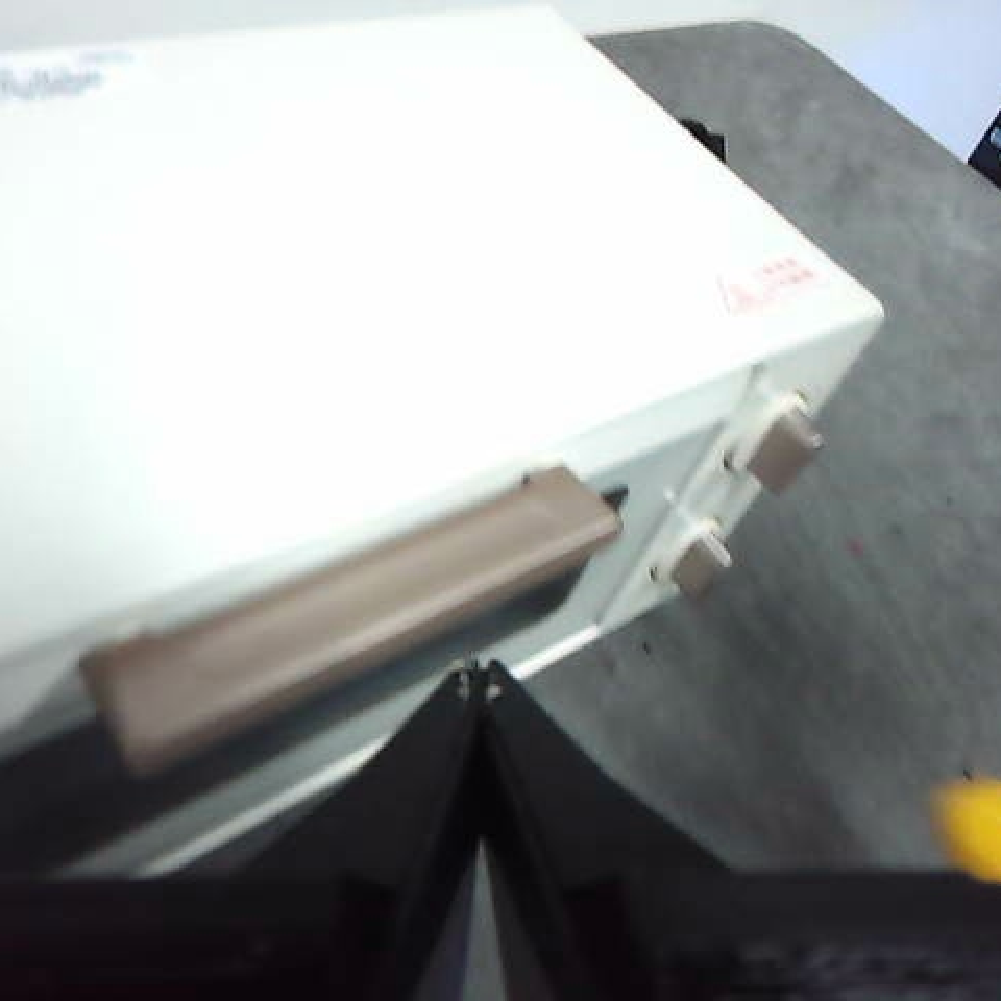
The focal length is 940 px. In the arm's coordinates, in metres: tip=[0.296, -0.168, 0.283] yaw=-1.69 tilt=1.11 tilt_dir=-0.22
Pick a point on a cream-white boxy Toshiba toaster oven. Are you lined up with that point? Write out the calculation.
Cream-white boxy Toshiba toaster oven: pixel (276, 370)
Spot straight below the gripper: (411, 910)
Error right in the picture ~ -0.044 m
Error up in the picture ~ 0.130 m
Picture right, in the arm's axes = (cos(yaw), sin(yaw)) = (cos(-1.69), sin(-1.69)) = (-0.119, -0.993)
Picture up, in the arm's axes = (-sin(yaw), cos(yaw)) = (0.993, -0.119)
Move = error right * picture right + error up * picture up = -0.044 * (-0.119, -0.993) + 0.130 * (0.993, -0.119) = (0.134, 0.028) m
Goal = tip + move = (0.296, -0.168) + (0.134, 0.028) = (0.430, -0.140) m
Distance to move = sqrt(0.134**2 + 0.028**2) = 0.137 m
Lined up (within 0.02 m)? 0.137 >= 0.02, so no
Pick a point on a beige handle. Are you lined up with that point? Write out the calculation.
Beige handle: pixel (186, 687)
Spot straight below the gripper: (411, 910)
Error right in the picture ~ -0.049 m
Error up in the picture ~ 0.046 m
Picture right, in the arm's axes = (cos(yaw), sin(yaw)) = (cos(-1.69), sin(-1.69)) = (-0.119, -0.993)
Picture up, in the arm's axes = (-sin(yaw), cos(yaw)) = (0.993, -0.119)
Move = error right * picture right + error up * picture up = -0.049 * (-0.119, -0.993) + 0.046 * (0.993, -0.119) = (0.052, 0.043) m
Goal = tip + move = (0.296, -0.168) + (0.052, 0.043) = (0.348, -0.125) m
Distance to move = sqrt(0.052**2 + 0.043**2) = 0.067 m
Lined up (within 0.02 m)? 0.067 >= 0.02, so no
